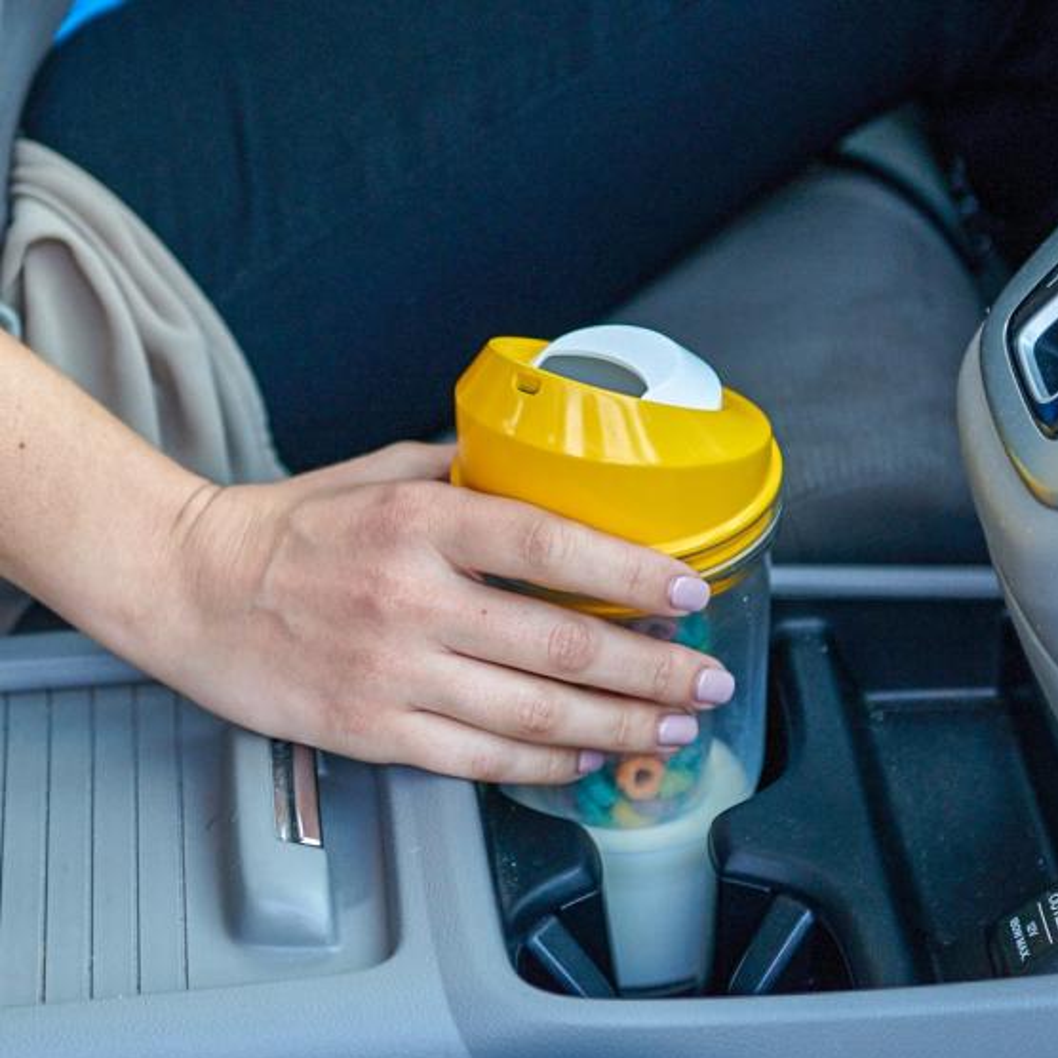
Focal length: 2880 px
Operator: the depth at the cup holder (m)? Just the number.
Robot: 0.904
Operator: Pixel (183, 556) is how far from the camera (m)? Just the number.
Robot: 0.902
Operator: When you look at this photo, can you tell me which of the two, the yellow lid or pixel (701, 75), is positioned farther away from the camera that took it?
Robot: pixel (701, 75)
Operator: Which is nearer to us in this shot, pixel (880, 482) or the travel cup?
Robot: travel cup
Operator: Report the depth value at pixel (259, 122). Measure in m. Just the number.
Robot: 1.014
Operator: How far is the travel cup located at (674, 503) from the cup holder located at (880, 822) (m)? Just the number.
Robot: 0.143
